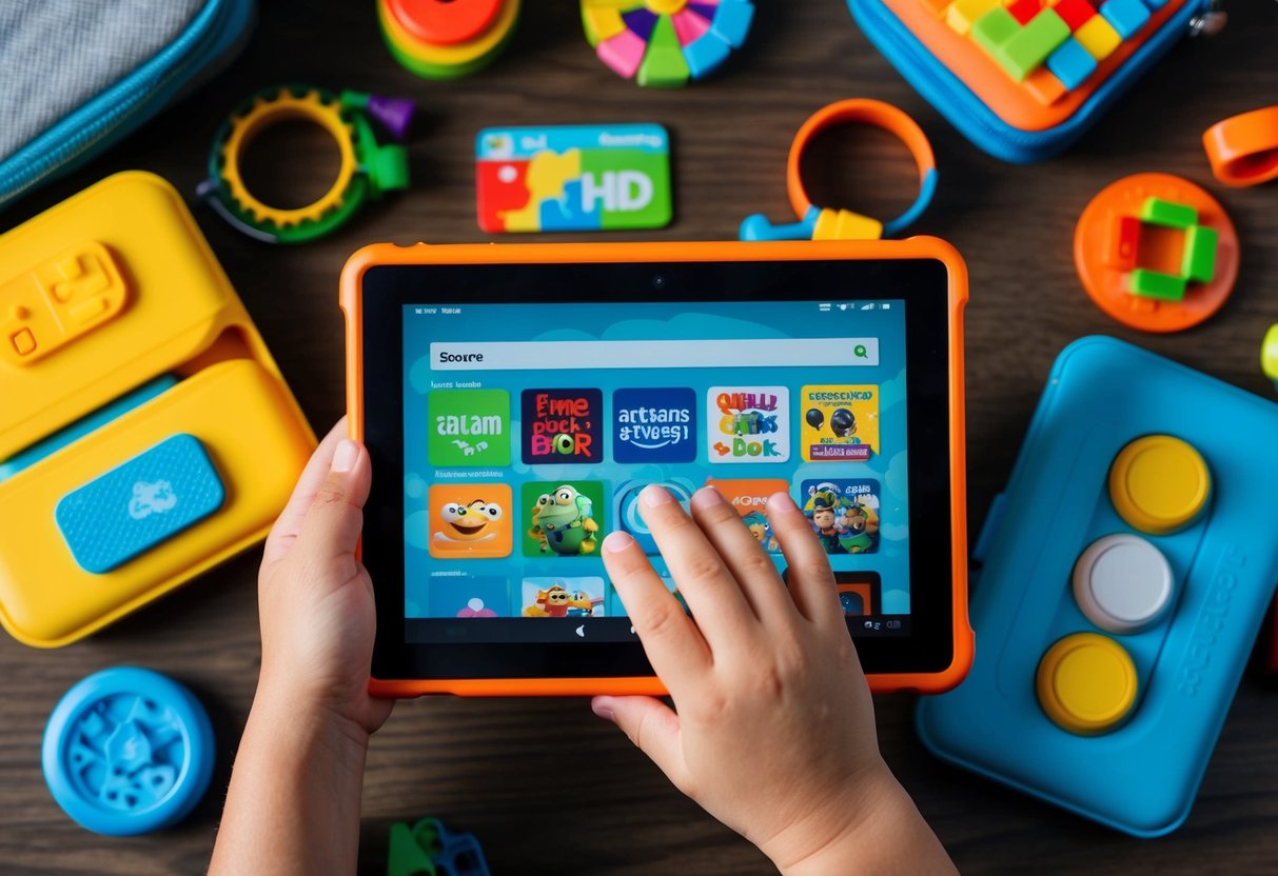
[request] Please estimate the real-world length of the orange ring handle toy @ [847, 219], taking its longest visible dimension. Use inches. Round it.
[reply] It measures roughly 3 in.
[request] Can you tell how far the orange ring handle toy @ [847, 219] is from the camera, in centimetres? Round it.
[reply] Approximately 74 cm.
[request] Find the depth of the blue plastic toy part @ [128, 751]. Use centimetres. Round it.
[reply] I'd say 73 cm.
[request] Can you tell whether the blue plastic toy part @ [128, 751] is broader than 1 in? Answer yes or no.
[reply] yes
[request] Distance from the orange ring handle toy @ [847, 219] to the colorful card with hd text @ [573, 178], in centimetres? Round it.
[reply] approx 12 cm
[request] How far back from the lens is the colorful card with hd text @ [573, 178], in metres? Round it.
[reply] Roughly 0.75 m.
